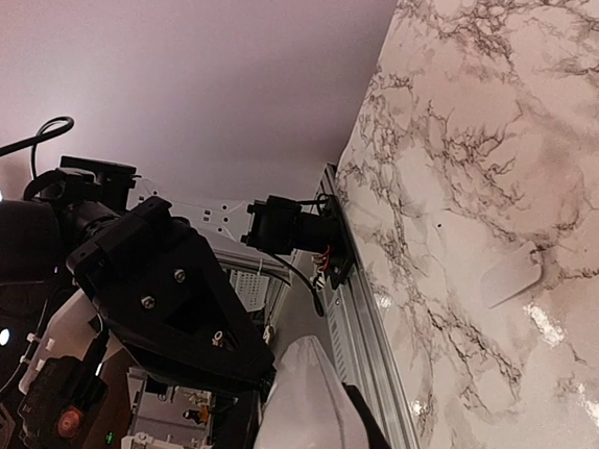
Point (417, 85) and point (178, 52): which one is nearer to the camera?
point (417, 85)
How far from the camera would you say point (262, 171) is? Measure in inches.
around 29.6 in
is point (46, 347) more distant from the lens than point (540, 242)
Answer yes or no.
no
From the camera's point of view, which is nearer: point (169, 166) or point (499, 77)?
point (499, 77)
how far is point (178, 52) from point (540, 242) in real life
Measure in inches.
around 25.7 in
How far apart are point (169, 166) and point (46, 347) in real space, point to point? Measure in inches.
around 24.8 in
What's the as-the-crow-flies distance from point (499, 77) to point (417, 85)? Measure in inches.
around 6.3 in
